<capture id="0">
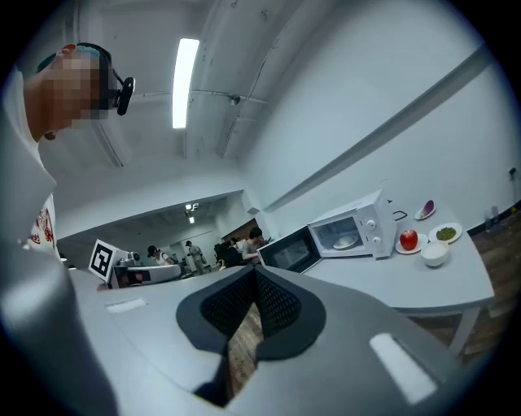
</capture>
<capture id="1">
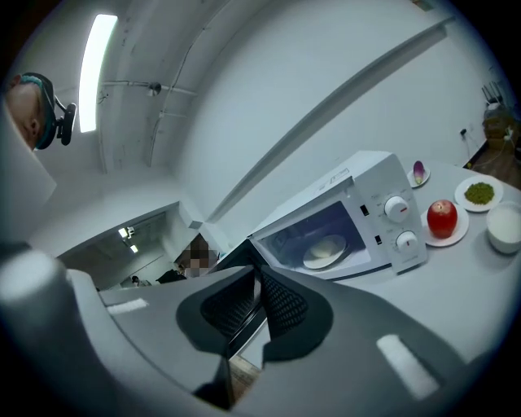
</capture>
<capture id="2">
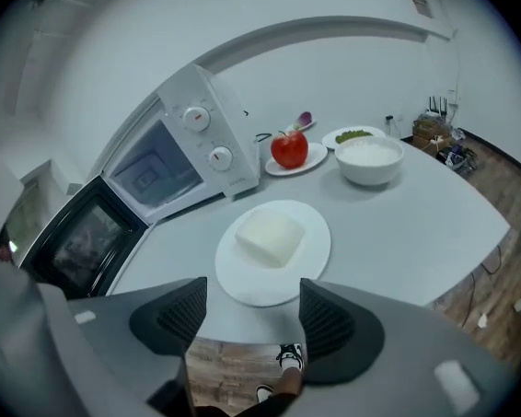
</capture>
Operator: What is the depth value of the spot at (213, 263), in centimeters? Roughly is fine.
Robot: Roughly 20 cm.
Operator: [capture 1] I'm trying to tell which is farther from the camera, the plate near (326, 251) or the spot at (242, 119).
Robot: The spot at (242, 119).
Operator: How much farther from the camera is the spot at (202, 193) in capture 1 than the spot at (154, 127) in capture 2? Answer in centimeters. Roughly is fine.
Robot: 183 cm.
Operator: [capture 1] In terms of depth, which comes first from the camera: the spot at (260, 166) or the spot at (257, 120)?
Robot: The spot at (257, 120).
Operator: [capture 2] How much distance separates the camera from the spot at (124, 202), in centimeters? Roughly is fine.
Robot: Roughly 33 cm.
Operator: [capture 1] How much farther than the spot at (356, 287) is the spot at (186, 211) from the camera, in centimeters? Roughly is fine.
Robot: Roughly 197 cm.
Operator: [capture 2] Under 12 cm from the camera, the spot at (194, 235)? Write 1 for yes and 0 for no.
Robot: 0
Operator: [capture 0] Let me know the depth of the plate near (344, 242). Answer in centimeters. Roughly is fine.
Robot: Roughly 61 cm.
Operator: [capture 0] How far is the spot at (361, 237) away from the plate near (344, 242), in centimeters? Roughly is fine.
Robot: Roughly 16 cm.
